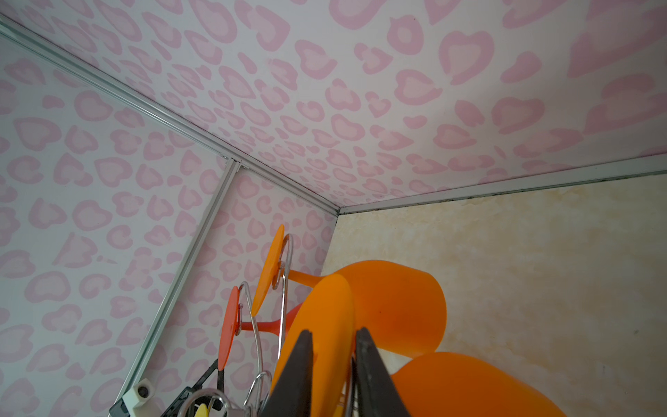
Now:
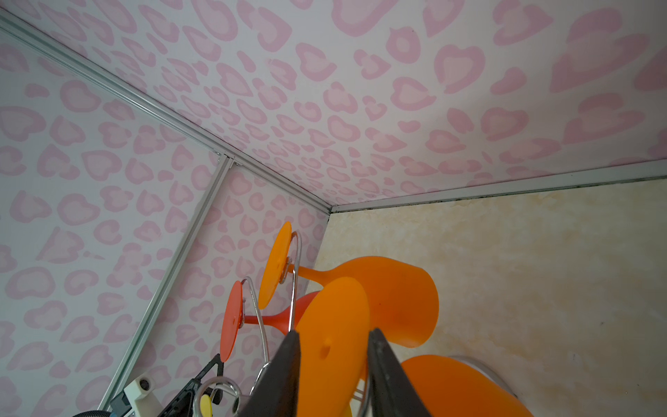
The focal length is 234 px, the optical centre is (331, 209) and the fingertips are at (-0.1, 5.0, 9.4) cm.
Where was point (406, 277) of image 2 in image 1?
[409, 282]
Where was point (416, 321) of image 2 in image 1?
[421, 330]
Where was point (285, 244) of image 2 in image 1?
[277, 249]
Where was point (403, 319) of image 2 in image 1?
[406, 327]
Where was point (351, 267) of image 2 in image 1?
[351, 270]
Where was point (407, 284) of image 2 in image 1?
[410, 289]
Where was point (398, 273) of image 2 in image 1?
[400, 277]
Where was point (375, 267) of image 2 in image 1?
[374, 271]
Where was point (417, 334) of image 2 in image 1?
[421, 344]
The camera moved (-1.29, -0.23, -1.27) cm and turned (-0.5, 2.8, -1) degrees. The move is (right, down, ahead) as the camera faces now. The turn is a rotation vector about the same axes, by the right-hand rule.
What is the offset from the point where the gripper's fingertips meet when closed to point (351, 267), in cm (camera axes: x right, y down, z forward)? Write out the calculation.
Match in image 1: (351, 270)
Lens distortion: small
Without the rotation = (351, 270) rotated by (0.5, -2.8, 1) degrees = (338, 268)
Parallax in x = 338 - 351 = -13 px
Pixels from centre = 338 - 331 = 7 px
Depth = (focal length * move right - pixels from centre * move ahead) / parallax = (234 * (-1.29) - 7 * (-1.27)) / (-13) = (-301.86 - (-8.89)) / (-13) = -292.97 / (-13) = 22.5 cm
Right of the camera ~ 1.9 cm
Down from the camera ~ 5.2 cm
From the fingertips = (right, down, depth) - fingertips = (1.9, 5.2, 22.5) - (-0.1, 5.0, 9.4) = (2.0, 0.2, 13.1) cm
Would closing now pinch that exact spot? no
